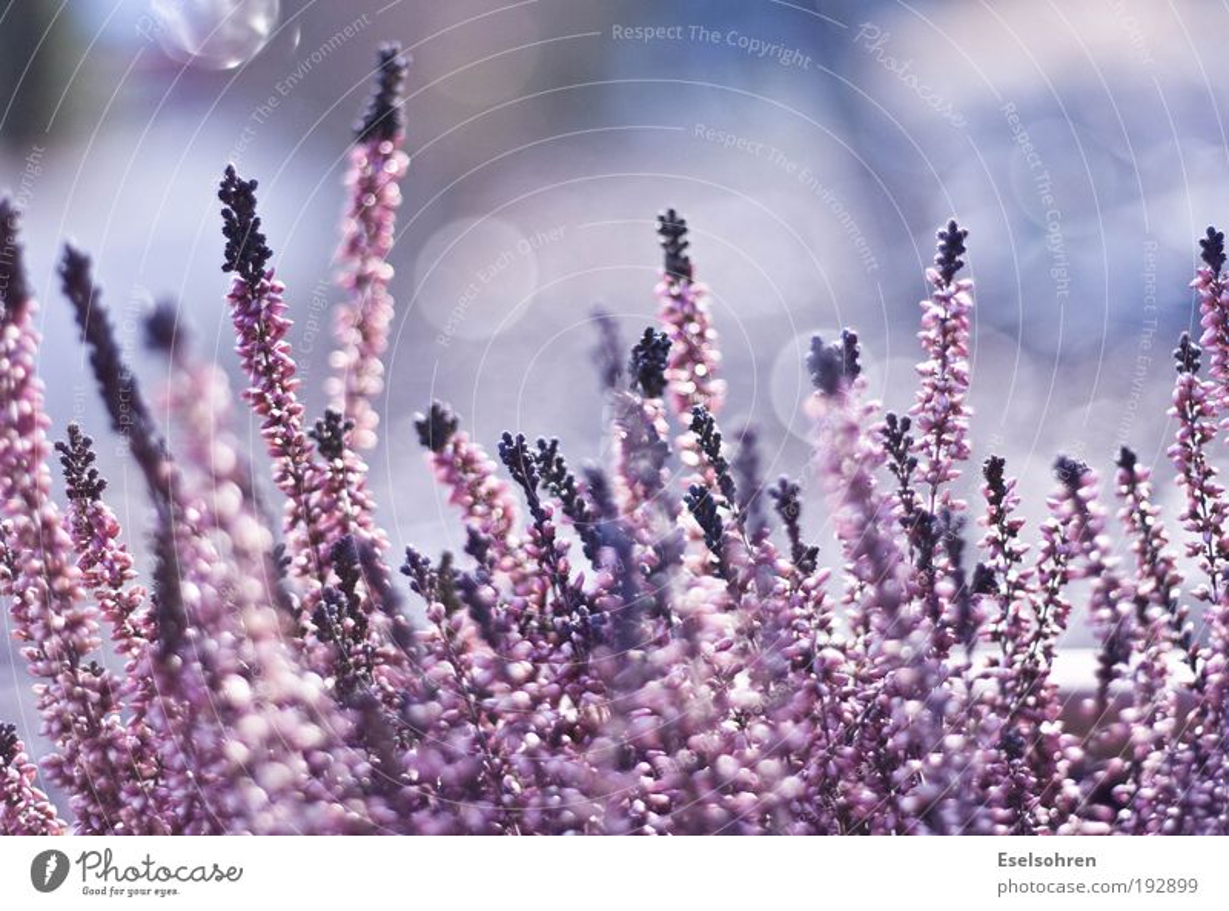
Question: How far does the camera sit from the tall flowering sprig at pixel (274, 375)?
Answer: Approximately 303 millimetres.

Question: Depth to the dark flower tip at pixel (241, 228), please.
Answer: 316 millimetres from the camera.

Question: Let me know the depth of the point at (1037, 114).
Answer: About 345 millimetres.

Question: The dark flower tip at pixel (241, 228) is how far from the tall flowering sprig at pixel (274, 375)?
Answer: I get 34 millimetres.

